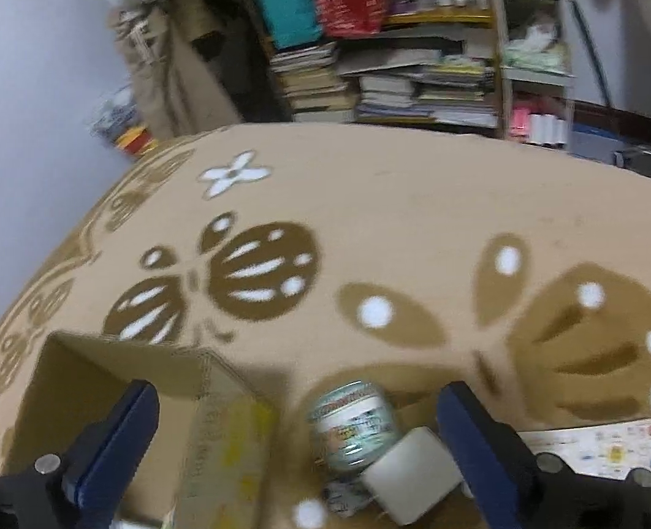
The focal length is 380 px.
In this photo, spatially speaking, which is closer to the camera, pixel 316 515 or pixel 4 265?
pixel 316 515

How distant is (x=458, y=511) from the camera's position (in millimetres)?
187

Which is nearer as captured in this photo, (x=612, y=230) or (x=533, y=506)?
(x=533, y=506)

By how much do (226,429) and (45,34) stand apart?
139.4 cm

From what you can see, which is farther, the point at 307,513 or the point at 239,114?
the point at 239,114

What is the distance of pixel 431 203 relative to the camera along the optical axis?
34.9 cm

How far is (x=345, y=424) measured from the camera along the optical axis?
22.0cm

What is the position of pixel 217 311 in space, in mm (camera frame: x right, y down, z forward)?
(-95, 42, 324)

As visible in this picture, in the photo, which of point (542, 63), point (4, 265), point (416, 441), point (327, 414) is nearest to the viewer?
point (416, 441)

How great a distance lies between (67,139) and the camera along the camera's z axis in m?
1.03

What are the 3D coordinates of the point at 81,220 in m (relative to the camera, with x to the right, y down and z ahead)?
(-0.416, -0.080, 0.552)

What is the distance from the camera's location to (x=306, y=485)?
8.69 inches

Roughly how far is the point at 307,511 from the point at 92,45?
1469mm

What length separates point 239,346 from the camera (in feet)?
0.98

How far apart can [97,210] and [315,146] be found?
0.39m

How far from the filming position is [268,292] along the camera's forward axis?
32.3 cm

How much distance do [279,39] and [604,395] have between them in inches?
42.96

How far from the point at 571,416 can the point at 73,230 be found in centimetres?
69.8

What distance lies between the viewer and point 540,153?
369 millimetres

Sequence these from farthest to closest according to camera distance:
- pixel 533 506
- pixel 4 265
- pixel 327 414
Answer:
pixel 4 265 → pixel 327 414 → pixel 533 506

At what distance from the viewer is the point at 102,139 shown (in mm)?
1134

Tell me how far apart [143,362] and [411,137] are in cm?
37.7

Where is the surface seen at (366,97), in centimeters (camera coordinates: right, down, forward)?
(12.8, -50.2, 105.7)
